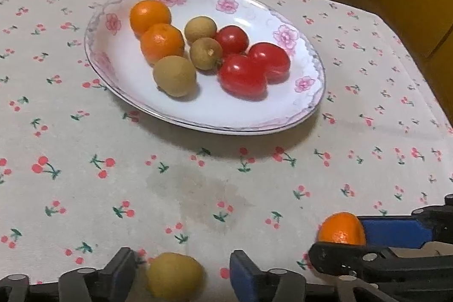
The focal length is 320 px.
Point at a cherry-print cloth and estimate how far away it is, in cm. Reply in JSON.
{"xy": [1, 160], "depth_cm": 18.1}
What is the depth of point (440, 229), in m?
0.132
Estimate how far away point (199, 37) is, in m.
0.237
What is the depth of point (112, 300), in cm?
10.3
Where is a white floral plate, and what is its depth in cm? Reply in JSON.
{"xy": [112, 47], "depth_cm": 22.4}
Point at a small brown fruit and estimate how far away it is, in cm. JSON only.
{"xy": [174, 73], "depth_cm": 20.3}
